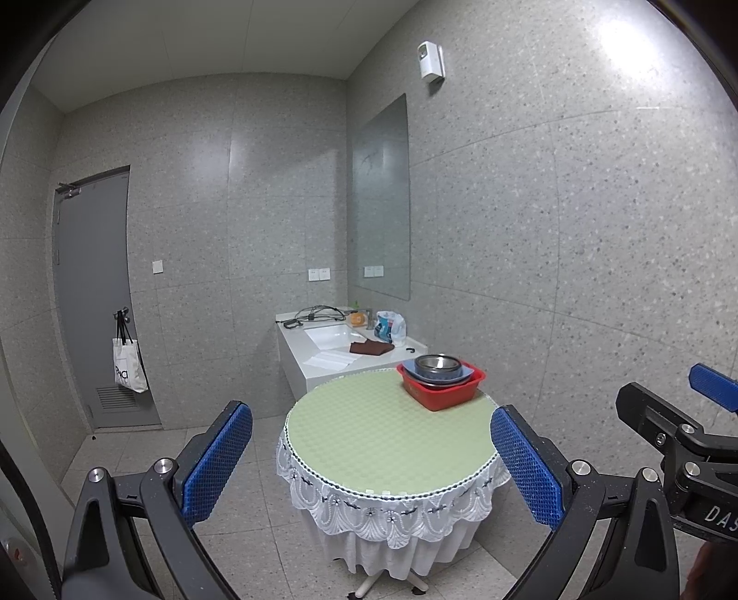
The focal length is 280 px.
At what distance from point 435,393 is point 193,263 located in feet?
6.130

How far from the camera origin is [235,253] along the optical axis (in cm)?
186.3

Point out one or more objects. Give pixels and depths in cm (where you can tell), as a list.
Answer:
- round table (369, 442): 63.1 cm
- red plastic basin (443, 392): 71.2 cm
- speckled wall (576, 253): 61.9 cm
- grey door (92, 300)
- white sink counter (341, 345): 159.0 cm
- white lace cloth (391, 513)

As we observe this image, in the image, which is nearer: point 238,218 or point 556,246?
point 556,246

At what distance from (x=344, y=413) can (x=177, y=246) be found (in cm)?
177.6

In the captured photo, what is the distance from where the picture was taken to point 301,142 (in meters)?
1.846

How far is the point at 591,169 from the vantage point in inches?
19.73

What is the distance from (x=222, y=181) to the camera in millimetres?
1683

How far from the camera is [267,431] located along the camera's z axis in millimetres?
2041

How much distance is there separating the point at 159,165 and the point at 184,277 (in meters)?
0.906

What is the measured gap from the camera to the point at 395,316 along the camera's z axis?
4.896 feet

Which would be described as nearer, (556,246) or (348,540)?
(348,540)

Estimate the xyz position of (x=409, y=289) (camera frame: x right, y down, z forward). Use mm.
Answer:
(207, -169, 1459)

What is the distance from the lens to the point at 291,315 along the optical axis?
7.022ft

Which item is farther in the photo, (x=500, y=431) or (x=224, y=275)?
(x=224, y=275)

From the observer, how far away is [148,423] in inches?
71.00

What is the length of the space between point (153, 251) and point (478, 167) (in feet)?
6.838

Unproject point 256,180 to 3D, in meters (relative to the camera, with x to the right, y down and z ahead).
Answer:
(-0.829, -1.040, 1.793)
